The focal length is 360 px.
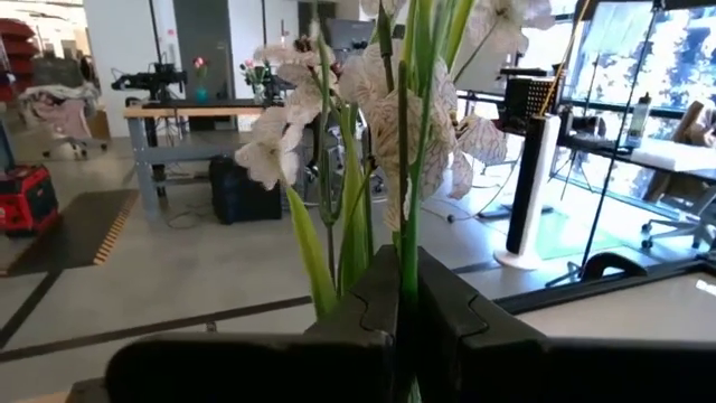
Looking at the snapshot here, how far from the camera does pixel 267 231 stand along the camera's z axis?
2.60 meters

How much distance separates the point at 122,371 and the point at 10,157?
11.499 ft

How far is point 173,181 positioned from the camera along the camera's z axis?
279.4 centimetres

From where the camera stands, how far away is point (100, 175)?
3566 millimetres

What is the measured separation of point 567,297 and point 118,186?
376.4 cm

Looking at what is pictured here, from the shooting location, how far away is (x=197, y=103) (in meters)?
2.63

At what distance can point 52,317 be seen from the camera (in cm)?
166.1

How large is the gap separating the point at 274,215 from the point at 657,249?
8.834 feet

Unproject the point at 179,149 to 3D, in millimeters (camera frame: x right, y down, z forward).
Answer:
(-1316, -404, 2611)

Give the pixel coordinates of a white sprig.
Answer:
(380, 91)

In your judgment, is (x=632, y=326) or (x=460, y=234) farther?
(x=460, y=234)

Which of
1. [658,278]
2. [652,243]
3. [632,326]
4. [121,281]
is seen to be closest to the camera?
[632,326]

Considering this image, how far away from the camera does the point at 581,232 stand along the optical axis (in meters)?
2.68

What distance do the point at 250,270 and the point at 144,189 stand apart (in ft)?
3.89

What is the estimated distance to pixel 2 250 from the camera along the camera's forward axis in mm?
2193

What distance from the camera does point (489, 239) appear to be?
2.54 meters

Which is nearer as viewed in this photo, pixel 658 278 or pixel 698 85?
pixel 658 278

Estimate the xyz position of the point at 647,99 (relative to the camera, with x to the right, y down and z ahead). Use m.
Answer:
(1.708, -0.635, 2.143)
